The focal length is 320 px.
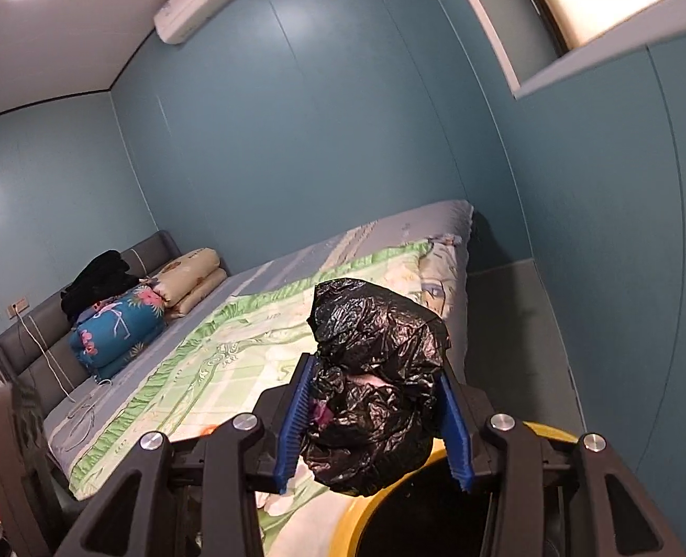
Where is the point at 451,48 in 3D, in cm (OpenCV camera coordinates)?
(51.2, -115.1, 123.9)

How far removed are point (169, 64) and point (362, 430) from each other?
274.4 centimetres

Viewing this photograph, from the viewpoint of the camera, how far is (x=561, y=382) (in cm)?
82.1

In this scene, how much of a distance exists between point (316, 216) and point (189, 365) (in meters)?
1.206

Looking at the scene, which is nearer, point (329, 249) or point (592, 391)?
point (592, 391)

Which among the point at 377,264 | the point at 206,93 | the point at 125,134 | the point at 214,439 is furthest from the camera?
the point at 125,134

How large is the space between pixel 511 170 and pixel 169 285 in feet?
6.921

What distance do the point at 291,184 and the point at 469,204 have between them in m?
1.055

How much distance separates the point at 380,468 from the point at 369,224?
5.704 feet

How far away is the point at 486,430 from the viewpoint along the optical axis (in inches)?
2.75

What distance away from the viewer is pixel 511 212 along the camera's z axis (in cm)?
151.7

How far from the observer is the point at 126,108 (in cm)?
211.3

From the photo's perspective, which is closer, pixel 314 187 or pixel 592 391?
pixel 592 391

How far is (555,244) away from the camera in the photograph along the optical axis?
2.634 ft

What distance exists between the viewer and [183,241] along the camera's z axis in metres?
2.499

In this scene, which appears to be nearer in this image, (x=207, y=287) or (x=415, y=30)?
(x=415, y=30)

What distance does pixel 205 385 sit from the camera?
859mm

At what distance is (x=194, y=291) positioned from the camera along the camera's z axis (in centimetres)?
204.6

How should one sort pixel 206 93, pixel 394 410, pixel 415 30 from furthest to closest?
pixel 206 93, pixel 415 30, pixel 394 410

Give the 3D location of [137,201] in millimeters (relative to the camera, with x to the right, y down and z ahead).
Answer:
(-1860, -680, 2406)

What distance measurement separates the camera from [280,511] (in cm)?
36.9

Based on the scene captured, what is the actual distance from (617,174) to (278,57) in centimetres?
190.3

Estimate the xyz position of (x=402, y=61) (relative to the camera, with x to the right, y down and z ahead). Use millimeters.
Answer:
(279, -1115, 1360)
